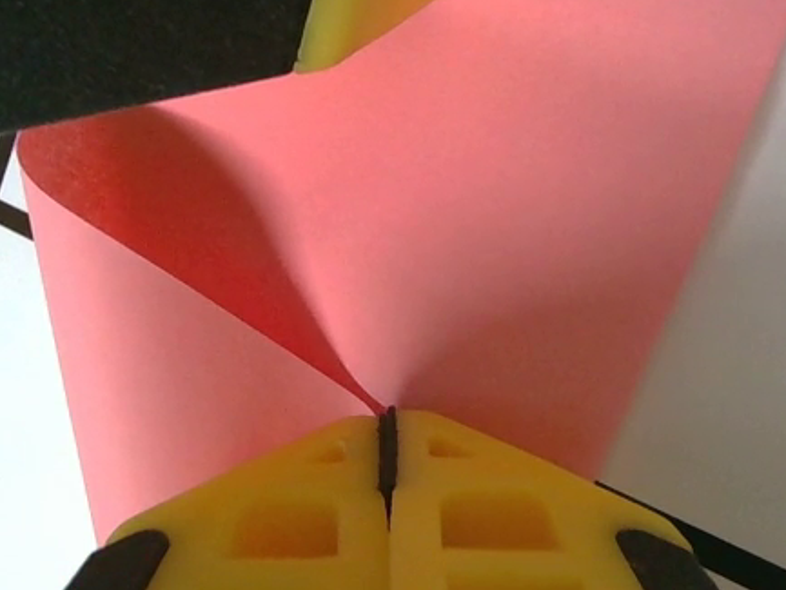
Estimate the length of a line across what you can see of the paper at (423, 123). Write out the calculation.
Real size ≈ 11.3 cm
Edge pixels: (26, 174), (766, 81)
Size in the image = √((766 − 26)² + (174 − 81)²) = 746 px
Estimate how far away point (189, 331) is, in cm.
10.9
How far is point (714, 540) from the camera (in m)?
0.08
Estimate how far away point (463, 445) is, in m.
0.08
